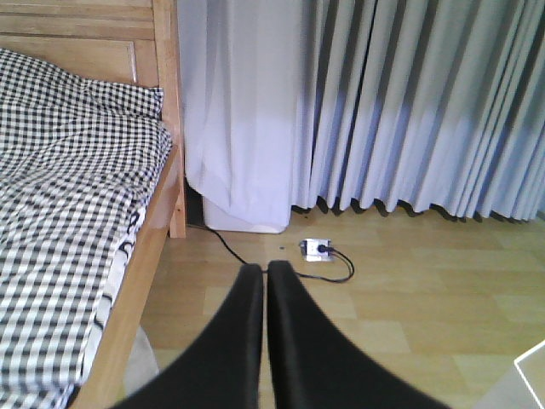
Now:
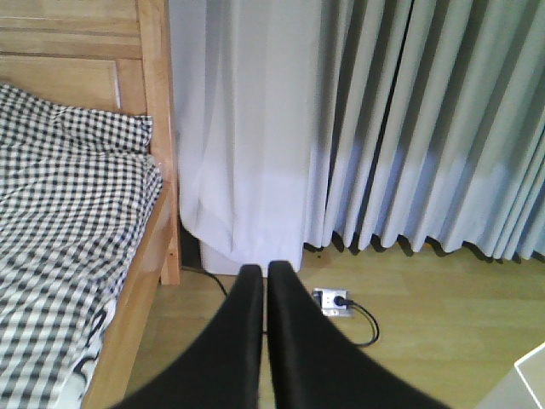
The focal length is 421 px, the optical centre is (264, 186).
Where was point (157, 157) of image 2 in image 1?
[167, 123]
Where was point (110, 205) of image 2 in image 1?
[134, 152]
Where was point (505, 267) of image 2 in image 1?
[468, 226]
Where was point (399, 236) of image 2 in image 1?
[375, 200]
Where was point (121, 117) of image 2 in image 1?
[137, 88]
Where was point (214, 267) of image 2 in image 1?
[215, 223]
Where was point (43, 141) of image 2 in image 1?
[76, 105]
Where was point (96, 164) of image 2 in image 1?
[121, 122]
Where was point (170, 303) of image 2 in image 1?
[178, 251]
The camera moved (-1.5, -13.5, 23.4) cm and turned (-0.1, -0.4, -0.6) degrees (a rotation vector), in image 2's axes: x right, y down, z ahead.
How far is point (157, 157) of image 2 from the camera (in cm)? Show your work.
In image 1: (167, 123)
Lens distortion: small
Without the rotation = (167, 123) rotated by (0.1, 0.4, 0.6) degrees = (171, 121)
Shift in y = 121 − 157 = -36 px
Pixels from centre = 121 − 186 = -65 px
Depth = (focal length × move down − pixels from centre × move ahead) ÷ shift = (421 × (-13.5) − (-65) × 23.4) ÷ (-36) = (-5683.5 − (-1521)) ÷ (-36) = -4162.5 ÷ (-36) = 115.6 cm
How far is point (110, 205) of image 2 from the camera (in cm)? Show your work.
In image 1: (134, 152)
Lens distortion: small
Without the rotation = (134, 152) rotated by (0.1, 0.4, 0.6) degrees = (138, 150)
Shift in y = 150 − 205 = -55 px
Pixels from centre = 150 − 186 = -36 px
Depth = (focal length × move down − pixels from centre × move ahead) ÷ shift = (421 × (-13.5) − (-36) × 23.4) ÷ (-55) = (-5683.5 − (-842.4)) ÷ (-55) = -4841.1 ÷ (-55) = 88.0 cm
